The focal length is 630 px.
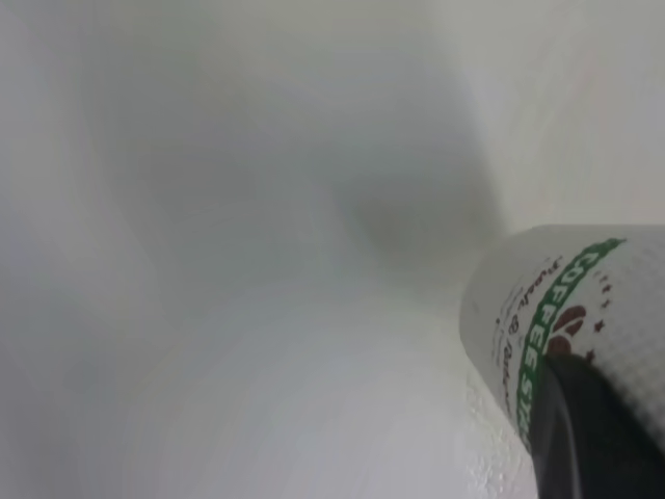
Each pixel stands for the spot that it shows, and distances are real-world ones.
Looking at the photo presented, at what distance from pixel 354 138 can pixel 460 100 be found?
50 mm

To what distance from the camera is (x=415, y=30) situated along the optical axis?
0.275m

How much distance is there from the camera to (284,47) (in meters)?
0.268

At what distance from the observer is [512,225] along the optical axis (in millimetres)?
292

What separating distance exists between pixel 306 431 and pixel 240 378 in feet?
0.128

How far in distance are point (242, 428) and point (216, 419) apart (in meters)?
0.012

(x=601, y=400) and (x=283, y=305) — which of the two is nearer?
(x=601, y=400)

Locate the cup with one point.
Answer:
(581,323)

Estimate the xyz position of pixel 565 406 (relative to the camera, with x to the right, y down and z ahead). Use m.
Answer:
(0.036, 0.024, 0.103)

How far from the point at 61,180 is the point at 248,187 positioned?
7.4cm

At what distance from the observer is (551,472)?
11.1 cm

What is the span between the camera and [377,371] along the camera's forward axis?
29.1 cm

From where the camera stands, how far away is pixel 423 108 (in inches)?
11.00

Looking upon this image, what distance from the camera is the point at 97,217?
26.3 centimetres

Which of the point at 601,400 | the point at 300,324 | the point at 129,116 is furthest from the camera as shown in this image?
the point at 300,324

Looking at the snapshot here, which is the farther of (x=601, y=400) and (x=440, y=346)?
(x=440, y=346)

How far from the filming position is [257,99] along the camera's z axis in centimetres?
26.8

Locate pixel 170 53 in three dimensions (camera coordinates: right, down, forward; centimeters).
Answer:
(-6.9, -8.3, 26.1)
